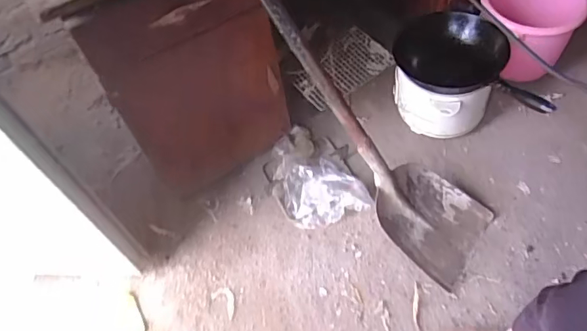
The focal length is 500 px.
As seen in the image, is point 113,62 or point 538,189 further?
point 538,189

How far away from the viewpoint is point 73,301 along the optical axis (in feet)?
3.981

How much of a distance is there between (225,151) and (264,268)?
31.4cm

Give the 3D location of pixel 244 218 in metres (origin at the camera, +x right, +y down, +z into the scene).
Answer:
(-0.113, 0.128, 1.307)

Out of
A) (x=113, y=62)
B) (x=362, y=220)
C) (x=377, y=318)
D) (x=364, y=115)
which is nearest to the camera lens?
(x=113, y=62)

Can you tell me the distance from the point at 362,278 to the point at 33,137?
0.720 metres

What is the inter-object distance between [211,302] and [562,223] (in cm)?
86.0

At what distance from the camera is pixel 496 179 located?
1245 millimetres

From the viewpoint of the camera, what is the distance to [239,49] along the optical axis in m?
1.105

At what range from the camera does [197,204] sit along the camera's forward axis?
135.2 centimetres

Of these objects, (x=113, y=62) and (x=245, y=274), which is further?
(x=245, y=274)

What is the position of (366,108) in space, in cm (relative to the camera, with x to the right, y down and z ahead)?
(21.0, -16.1, 137.1)

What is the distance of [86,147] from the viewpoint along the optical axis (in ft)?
4.994

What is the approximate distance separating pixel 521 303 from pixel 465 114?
0.458m

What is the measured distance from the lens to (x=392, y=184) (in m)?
1.131

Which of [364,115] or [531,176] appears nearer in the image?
[531,176]

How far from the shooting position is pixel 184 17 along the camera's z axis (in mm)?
932

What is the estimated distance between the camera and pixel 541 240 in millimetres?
1151

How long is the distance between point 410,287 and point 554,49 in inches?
28.21

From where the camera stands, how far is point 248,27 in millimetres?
1057

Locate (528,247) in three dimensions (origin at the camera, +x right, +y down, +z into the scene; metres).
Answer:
(0.567, 0.196, 1.145)

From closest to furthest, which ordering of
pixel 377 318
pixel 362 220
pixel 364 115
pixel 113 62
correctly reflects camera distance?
pixel 113 62
pixel 377 318
pixel 362 220
pixel 364 115

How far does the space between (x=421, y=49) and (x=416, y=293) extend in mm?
575
